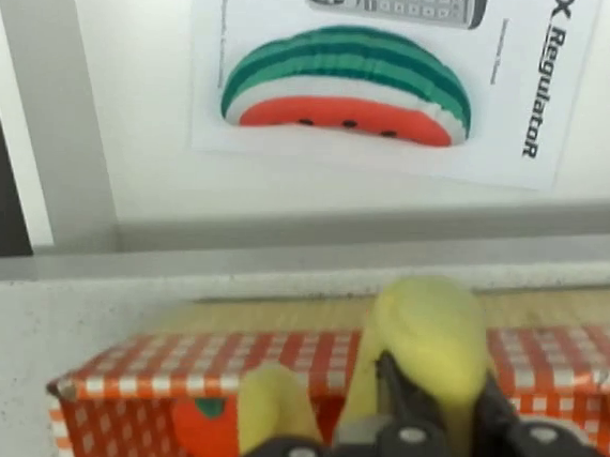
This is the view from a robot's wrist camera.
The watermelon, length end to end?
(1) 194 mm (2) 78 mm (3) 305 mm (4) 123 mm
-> 4
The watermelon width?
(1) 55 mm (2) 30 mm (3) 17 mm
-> 1
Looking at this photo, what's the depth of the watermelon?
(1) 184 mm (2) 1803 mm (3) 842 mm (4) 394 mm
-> 4
